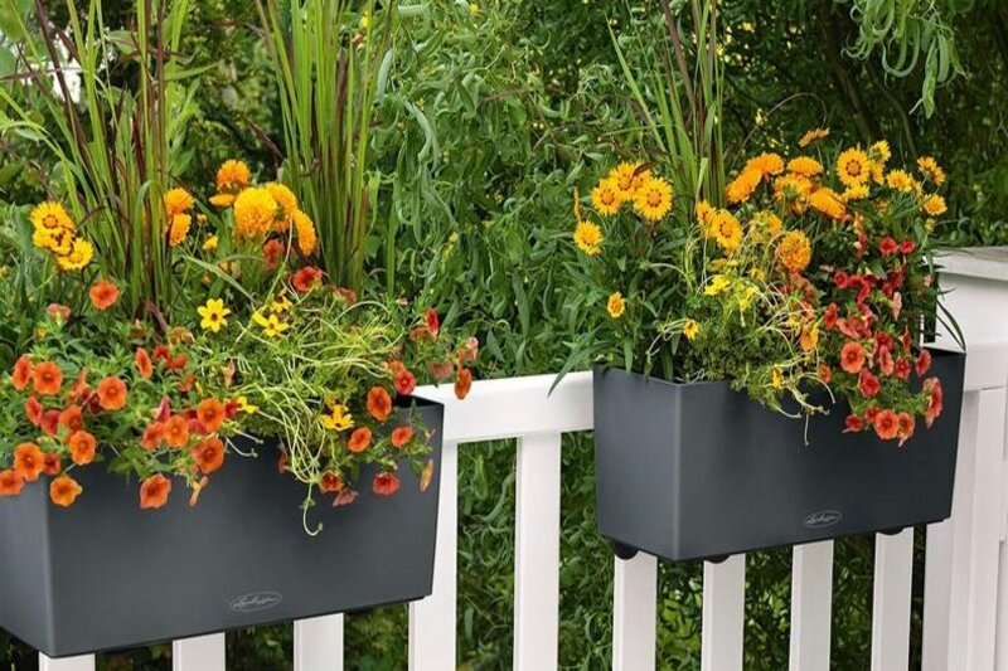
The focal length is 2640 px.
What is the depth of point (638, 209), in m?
2.89
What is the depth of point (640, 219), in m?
2.92
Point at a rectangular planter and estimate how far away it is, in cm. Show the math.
Position in the image: (756, 470)
Endpoints: (597, 467), (953, 470)
Size in pixels = √((953 − 597)² + (470 − 467)²) = 356 px
Physical size ≈ 40.0 cm
Distance from the camera = focal length × physical size / size in pixels = 2640 × 40.0 / 356 = 296.6 cm
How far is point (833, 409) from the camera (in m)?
2.99
